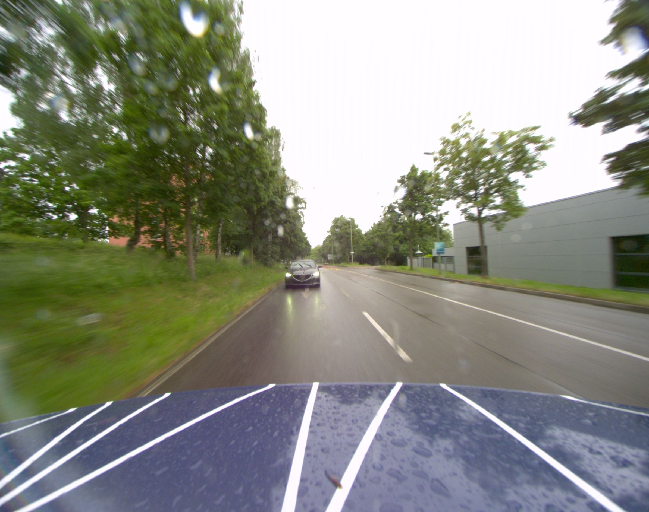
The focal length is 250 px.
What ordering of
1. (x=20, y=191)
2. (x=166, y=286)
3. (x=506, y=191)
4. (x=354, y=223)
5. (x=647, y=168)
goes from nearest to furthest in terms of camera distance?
(x=647, y=168) < (x=166, y=286) < (x=506, y=191) < (x=20, y=191) < (x=354, y=223)

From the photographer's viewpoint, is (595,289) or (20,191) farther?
(20,191)

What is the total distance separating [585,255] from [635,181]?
410 inches

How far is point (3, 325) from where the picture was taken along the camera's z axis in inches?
167

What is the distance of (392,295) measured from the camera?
10414 millimetres

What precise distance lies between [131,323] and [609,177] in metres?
14.1

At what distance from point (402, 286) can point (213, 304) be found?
951cm

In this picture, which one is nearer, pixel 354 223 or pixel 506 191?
pixel 506 191

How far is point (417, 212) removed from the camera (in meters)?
21.5

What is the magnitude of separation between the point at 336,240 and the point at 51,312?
164ft

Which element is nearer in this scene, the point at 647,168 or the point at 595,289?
the point at 647,168

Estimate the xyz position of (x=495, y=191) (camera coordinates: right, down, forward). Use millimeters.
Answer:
(9448, -3591, 14092)

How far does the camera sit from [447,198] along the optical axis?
1508 cm

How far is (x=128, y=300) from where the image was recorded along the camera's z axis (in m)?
6.88

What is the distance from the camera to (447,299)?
9271 mm

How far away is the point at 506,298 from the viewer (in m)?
9.47

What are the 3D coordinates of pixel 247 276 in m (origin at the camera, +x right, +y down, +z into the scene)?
(-5.91, 1.56, 18.77)

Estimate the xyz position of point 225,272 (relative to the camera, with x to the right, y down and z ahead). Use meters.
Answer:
(-6.42, 1.10, 15.81)

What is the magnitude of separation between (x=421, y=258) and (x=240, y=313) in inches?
1437

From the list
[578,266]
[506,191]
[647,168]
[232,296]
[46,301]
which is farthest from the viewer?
[578,266]

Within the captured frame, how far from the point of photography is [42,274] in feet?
19.6

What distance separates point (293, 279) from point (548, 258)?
18015 millimetres

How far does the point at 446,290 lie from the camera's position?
11631 millimetres
